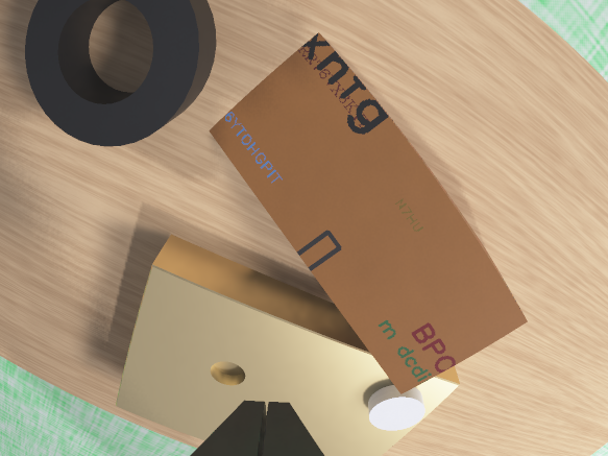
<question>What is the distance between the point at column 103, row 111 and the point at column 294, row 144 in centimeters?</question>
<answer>5.9</answer>
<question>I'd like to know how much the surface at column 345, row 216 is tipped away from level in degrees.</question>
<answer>23</answer>
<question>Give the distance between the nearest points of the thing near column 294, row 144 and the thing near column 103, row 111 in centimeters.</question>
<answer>1.0</answer>
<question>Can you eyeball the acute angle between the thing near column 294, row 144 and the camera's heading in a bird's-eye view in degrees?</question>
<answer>46</answer>
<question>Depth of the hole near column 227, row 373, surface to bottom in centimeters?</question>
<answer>0.6</answer>
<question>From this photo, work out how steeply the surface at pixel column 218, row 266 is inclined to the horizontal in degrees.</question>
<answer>90</answer>
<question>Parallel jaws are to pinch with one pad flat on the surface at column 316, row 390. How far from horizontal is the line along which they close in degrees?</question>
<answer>90</answer>
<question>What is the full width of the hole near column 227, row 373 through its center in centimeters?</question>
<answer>1.4</answer>
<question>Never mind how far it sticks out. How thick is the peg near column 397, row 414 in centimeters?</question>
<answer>2.3</answer>
